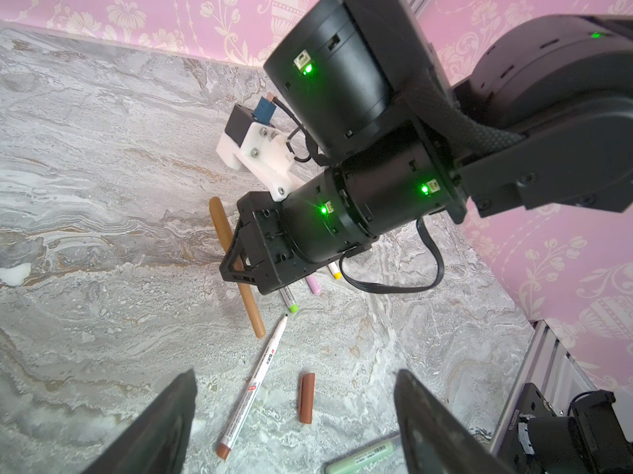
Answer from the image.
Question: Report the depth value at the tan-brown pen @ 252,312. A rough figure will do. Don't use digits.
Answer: two hundred fifty-eight millimetres

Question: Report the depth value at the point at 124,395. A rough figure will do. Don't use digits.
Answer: two hundred one millimetres

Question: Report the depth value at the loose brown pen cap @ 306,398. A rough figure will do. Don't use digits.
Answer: two hundred sixty-eight millimetres

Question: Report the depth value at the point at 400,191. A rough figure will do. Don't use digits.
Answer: one hundred fifty-one millimetres

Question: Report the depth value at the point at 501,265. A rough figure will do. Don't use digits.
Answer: six hundred sixty-nine millimetres

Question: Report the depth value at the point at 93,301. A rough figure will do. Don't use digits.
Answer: two hundred seventeen millimetres

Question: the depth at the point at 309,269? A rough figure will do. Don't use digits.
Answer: two hundred five millimetres

